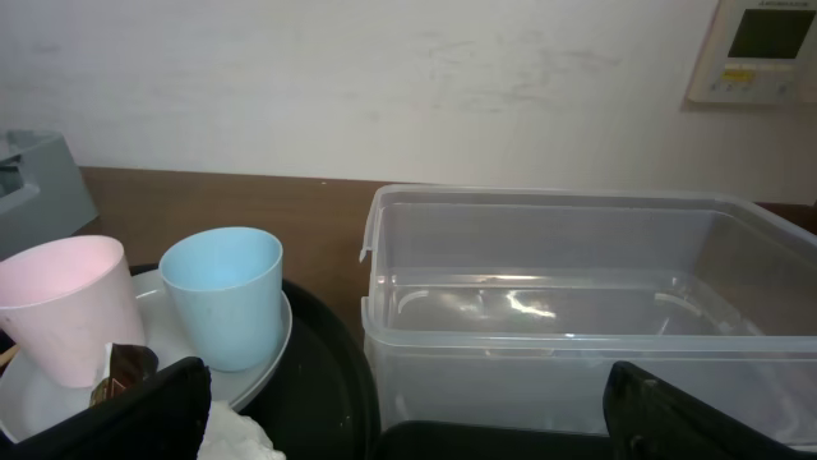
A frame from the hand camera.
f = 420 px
1. Which side of the pink cup at x=69, y=312, left or right, should a spoon go if it must sit between the pink cup at x=69, y=312 and the blue cup at x=220, y=267 in the picture? Answer in JSON.
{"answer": "right"}
2. If objects are stored in an array ordered by image column, with index 0 at the left, which gets the last index: the blue cup at x=220, y=267 or the pink cup at x=69, y=312? Answer in JSON.
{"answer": "the blue cup"}
